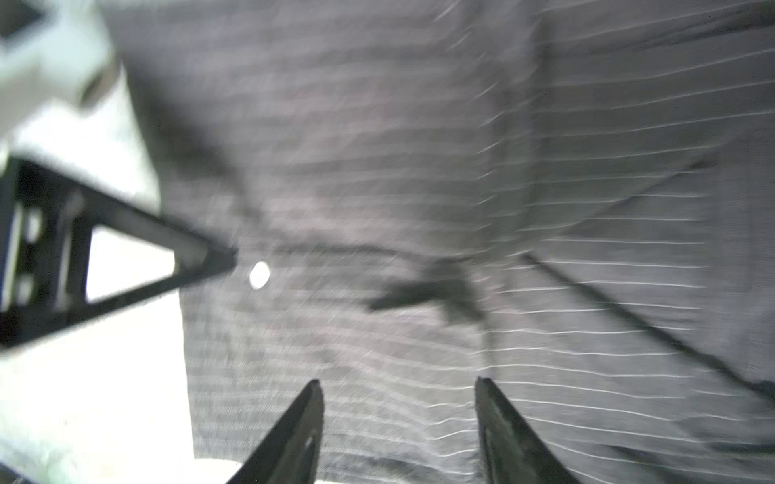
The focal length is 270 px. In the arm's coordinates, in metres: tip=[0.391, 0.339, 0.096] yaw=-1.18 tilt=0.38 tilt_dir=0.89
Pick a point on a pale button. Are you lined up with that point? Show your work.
Pale button: at (259, 274)
Spot straight below the gripper: (417, 305)
Error right in the image ≈ -0.110 m
Error up in the image ≈ 0.014 m
Image right, in the arm's axes = (cos(yaw), sin(yaw)) = (cos(-1.18), sin(-1.18)) = (0.381, -0.925)
Image up, in the arm's axes = (-sin(yaw), cos(yaw)) = (0.925, 0.381)
Move = error right × image right + error up × image up = -0.110 × (0.381, -0.925) + 0.014 × (0.925, 0.381) = (-0.029, 0.107) m
New position = tip + move = (0.391, 0.339) + (-0.029, 0.107) = (0.362, 0.446) m
Length of the move = √((-0.029)² + 0.107²) = 0.111 m
Lined up (within 0.02 m)? 0.111 ≥ 0.02, so no
